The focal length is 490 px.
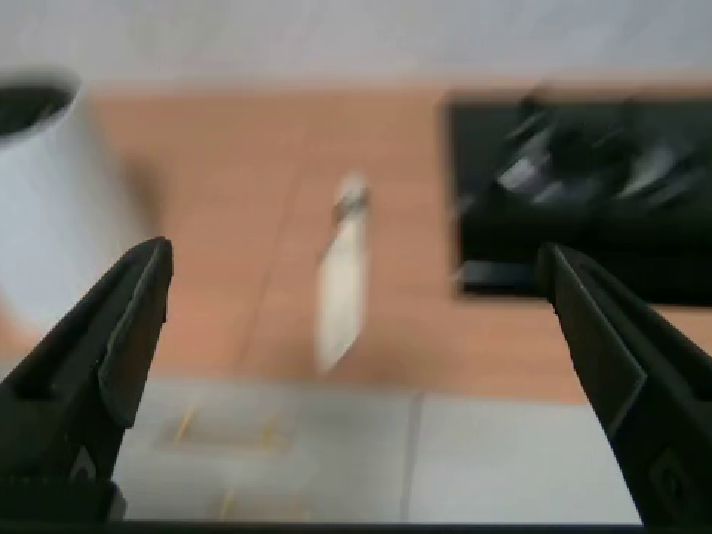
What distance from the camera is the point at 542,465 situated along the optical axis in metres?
0.36

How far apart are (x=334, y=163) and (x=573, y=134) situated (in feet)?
0.96

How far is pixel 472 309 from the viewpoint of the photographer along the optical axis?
1.461ft

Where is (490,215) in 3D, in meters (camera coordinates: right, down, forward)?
(0.143, -0.055, 0.528)

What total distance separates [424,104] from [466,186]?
0.642 ft

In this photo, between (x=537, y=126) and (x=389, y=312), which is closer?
(x=389, y=312)

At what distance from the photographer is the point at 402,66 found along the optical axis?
79.0 centimetres

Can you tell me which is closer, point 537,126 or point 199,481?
point 199,481

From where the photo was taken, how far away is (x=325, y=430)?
1.254 feet

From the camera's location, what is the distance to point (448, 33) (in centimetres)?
75.4

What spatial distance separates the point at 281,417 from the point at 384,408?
85 mm

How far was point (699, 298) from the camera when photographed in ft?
1.47

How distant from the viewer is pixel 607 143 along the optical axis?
58.3cm

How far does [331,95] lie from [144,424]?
1.785 feet

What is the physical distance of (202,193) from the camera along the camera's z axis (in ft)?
1.92

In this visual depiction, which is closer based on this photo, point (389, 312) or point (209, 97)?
point (389, 312)

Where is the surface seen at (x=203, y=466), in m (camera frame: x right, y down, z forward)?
(-0.120, 0.157, 0.369)

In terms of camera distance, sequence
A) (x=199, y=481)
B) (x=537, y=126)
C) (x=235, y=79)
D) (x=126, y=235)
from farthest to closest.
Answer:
(x=235, y=79), (x=537, y=126), (x=126, y=235), (x=199, y=481)

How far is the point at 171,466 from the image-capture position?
0.37 metres

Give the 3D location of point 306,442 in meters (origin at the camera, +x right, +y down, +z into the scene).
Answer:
(-0.040, 0.139, 0.378)

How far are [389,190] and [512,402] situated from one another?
0.910 ft

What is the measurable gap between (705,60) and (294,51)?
2.074 feet

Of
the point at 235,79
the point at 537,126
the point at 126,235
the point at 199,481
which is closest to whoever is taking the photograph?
the point at 199,481
